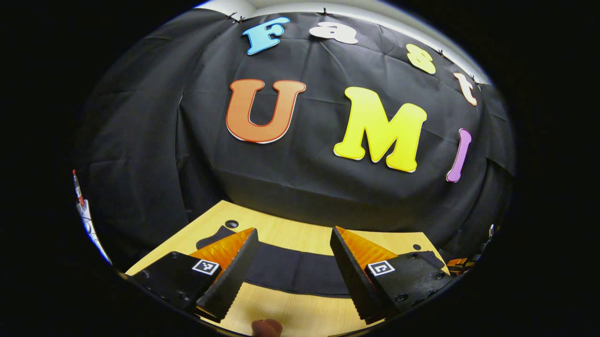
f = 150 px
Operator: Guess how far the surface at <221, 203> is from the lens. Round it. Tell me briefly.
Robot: The surface at <221, 203> is at a depth of 66 centimetres.
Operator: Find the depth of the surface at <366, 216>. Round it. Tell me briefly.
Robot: The z-distance from the camera to the surface at <366, 216> is 58 centimetres.
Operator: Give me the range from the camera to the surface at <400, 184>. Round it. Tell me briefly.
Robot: From the viewpoint of this photo, the surface at <400, 184> is 51 centimetres away.
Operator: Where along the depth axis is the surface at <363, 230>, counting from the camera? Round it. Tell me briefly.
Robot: From where the picture was taken, the surface at <363, 230> is about 61 centimetres away.
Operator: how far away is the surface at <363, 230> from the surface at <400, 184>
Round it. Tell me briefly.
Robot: The distance separating the surface at <400, 184> and the surface at <363, 230> is roughly 29 centimetres.
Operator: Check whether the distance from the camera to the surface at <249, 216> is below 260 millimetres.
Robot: No
